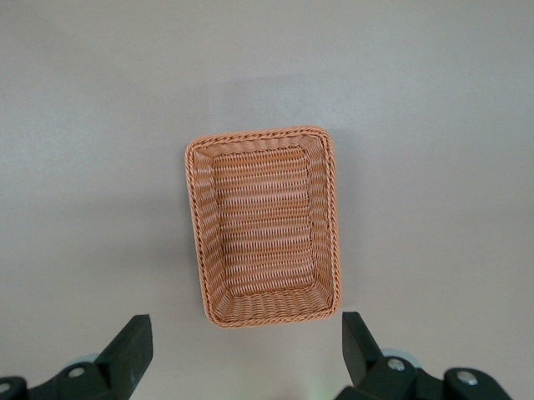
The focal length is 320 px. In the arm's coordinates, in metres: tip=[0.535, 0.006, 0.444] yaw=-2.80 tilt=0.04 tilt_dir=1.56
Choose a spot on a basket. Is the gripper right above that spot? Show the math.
Basket: pixel (265, 225)
Where the gripper would land: (264, 196)
Gap right in the picture ~ 0.001 m
Gap up in the picture ~ -0.056 m
Picture right, in the arm's axes = (cos(yaw), sin(yaw)) = (cos(-2.80), sin(-2.80)) = (-0.942, -0.335)
Picture up, in the arm's axes = (-sin(yaw), cos(yaw)) = (0.335, -0.942)
Move = gap right * picture right + gap up * picture up = 0.001 * (-0.942, -0.335) + (-0.056) * (0.335, -0.942) = (-0.020, 0.052) m
Target = tip + move = (0.535, 0.006) + (-0.020, 0.052) = (0.515, 0.058) m
Length of the move = sqrt((-0.020)**2 + 0.052**2) = 0.056 m
Lined up (within 0.02 m)? 0.056 >= 0.02, so no
